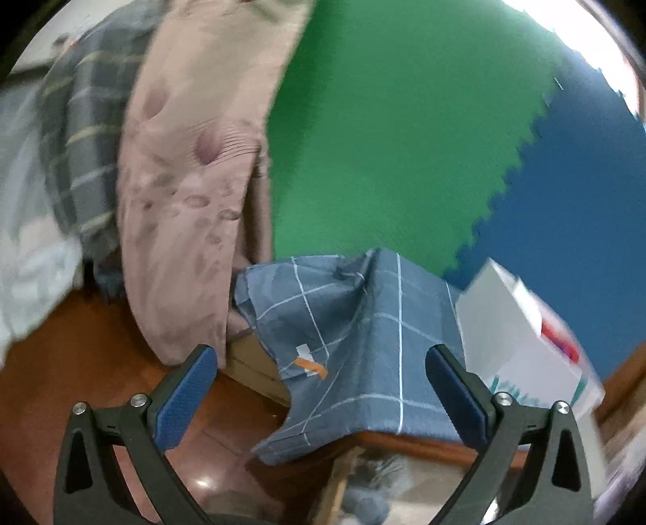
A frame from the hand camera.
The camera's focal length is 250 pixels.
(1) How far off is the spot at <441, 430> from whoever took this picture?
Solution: 0.177 meters or so.
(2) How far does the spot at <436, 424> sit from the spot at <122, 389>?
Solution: It's about 0.681 meters.
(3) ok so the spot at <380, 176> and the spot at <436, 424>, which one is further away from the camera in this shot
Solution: It's the spot at <380, 176>.
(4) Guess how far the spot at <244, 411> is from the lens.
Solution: Around 0.565 meters.
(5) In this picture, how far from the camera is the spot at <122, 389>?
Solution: Maybe 0.432 meters.
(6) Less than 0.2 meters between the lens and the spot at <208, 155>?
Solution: no
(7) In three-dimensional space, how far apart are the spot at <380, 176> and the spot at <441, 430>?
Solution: My estimate is 0.494 meters.
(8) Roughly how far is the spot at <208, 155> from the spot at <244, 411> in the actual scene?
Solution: About 0.609 meters, straight-line.
